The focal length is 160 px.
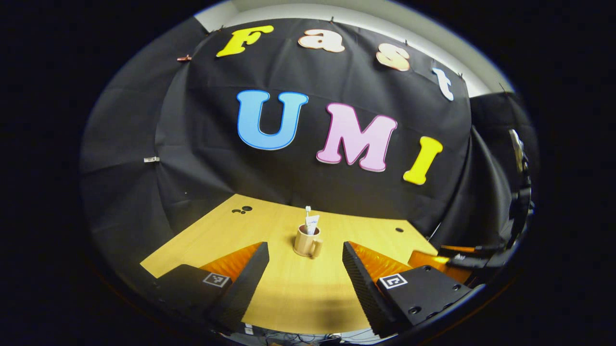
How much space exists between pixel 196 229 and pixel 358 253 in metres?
0.573

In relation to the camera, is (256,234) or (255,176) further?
(255,176)

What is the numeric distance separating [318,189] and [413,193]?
56.6cm

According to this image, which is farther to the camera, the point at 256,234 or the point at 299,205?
the point at 299,205

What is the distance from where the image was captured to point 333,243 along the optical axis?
548 mm

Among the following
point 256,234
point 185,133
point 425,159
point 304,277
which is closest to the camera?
point 304,277

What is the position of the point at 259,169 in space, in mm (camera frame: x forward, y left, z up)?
(736, 238, 42)

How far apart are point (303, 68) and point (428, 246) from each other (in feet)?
3.836

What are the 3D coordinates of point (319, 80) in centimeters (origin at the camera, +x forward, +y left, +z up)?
(57.0, -5.3, 50.1)

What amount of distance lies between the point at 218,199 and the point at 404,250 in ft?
3.282

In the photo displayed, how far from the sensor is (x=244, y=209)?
0.681 meters

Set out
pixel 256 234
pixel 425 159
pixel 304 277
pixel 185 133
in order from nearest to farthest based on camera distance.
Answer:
pixel 304 277
pixel 256 234
pixel 185 133
pixel 425 159

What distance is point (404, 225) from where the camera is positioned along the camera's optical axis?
767 millimetres

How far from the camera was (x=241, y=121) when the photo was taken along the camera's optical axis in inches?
24.54

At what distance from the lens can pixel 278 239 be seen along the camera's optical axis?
1.721 feet

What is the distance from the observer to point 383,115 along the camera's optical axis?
0.618 meters

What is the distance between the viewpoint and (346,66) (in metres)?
0.536

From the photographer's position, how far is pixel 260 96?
1.919 feet

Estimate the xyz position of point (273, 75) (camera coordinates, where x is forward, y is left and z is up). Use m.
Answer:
(0.554, 0.160, 0.539)

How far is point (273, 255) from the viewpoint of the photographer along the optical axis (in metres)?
0.432

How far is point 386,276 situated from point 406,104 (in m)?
0.836

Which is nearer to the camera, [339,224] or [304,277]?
[304,277]

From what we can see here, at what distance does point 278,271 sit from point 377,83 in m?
0.956
